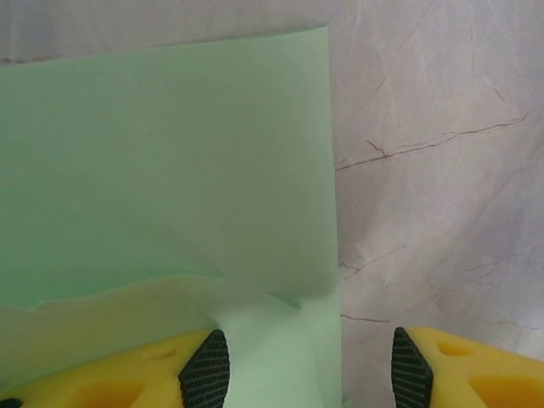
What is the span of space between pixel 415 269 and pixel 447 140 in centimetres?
3.7

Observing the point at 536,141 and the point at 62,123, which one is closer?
the point at 62,123

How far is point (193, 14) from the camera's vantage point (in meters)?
0.069

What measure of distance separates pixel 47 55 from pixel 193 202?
32 mm

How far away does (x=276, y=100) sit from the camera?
0.082m

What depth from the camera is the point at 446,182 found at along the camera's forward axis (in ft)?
0.396

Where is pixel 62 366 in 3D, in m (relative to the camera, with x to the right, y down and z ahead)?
(-0.034, 0.027, 0.078)

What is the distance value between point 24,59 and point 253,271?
0.055m

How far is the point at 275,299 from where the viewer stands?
10.0cm

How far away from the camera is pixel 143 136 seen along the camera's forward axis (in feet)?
0.234

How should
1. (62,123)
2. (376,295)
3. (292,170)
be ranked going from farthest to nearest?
(376,295)
(292,170)
(62,123)

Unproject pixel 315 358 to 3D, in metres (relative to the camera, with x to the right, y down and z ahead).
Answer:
(0.011, 0.039, 0.115)

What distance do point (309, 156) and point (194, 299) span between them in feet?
0.117

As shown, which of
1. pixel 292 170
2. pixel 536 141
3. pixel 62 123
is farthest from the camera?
pixel 536 141

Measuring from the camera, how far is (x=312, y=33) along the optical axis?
3.19 inches

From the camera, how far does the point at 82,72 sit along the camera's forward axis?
0.064 m

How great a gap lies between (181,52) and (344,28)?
0.033 m

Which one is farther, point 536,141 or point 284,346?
point 536,141

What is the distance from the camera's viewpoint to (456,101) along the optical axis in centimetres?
11.1

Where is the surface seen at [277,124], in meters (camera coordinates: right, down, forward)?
(0.001, -0.015, 0.084)

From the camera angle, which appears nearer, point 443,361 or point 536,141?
point 443,361

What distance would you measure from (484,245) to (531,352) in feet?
0.316

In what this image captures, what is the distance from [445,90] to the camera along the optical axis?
10.7 cm
